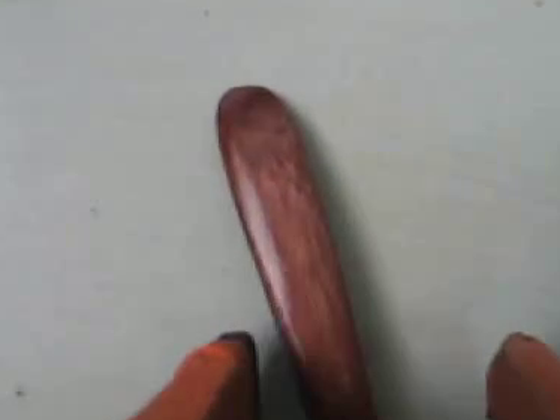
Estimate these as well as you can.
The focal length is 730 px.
**Question:** Can you confirm the jaws are lined up with the handle at pixel column 295, row 255 to within 50 millimeters?
Options: No | Yes
**Answer:** Yes

**Question:** how far forward must the claw go to be level with the handle at pixel column 295, row 255
**Answer:** 9 millimeters

